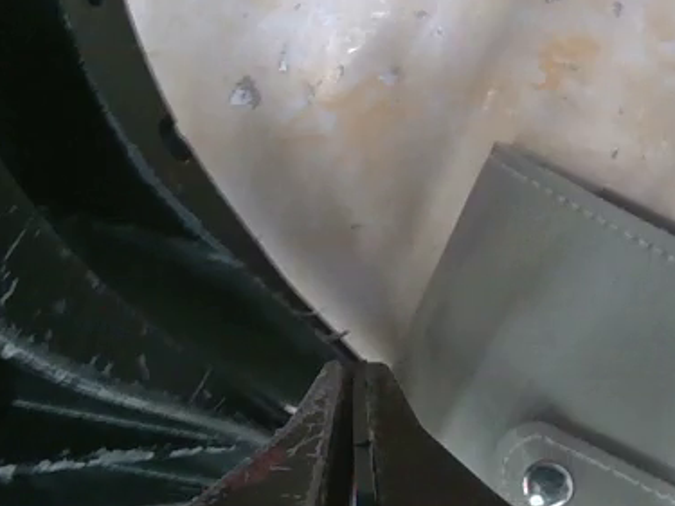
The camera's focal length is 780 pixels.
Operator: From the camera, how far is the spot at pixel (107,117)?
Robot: 0.13m
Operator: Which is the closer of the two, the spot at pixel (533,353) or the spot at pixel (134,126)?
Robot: the spot at pixel (134,126)
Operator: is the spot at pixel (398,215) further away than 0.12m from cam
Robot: yes
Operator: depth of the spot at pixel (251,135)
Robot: 0.21m
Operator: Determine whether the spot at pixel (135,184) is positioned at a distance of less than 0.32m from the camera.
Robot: yes
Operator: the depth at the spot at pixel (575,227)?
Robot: 0.16m
